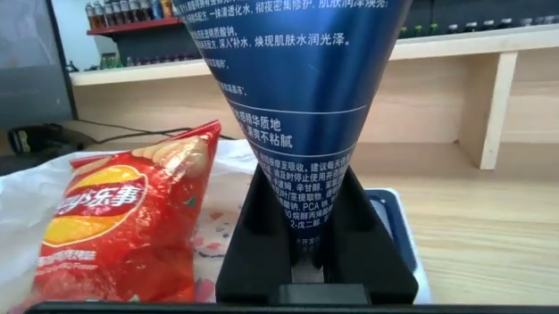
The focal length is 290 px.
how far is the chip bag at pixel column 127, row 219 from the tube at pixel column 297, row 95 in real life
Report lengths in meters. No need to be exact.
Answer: 0.20
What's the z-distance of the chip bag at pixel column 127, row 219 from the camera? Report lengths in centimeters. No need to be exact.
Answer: 21
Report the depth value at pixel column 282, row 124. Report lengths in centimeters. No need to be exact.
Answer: 6
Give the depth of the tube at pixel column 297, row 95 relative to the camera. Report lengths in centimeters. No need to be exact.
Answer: 6
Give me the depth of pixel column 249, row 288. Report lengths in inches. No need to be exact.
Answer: 3
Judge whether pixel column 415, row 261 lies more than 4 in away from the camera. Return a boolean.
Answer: true
